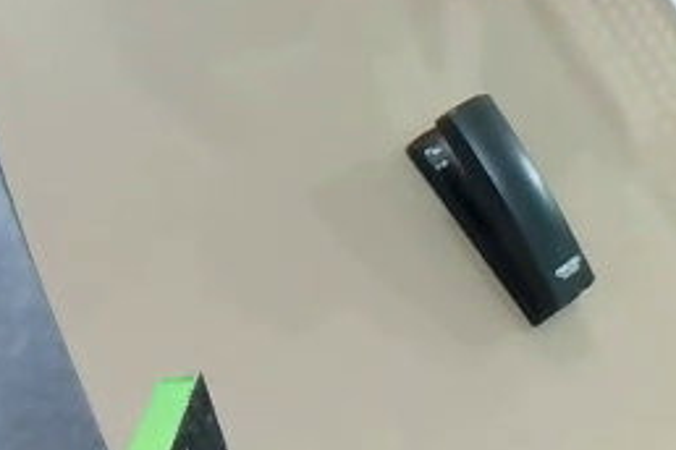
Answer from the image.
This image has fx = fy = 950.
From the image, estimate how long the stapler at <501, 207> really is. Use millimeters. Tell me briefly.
From one end to the other, the stapler at <501, 207> is roughly 111 millimeters.

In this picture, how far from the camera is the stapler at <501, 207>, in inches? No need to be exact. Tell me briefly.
The distance from the camera to the stapler at <501, 207> is 18 inches.

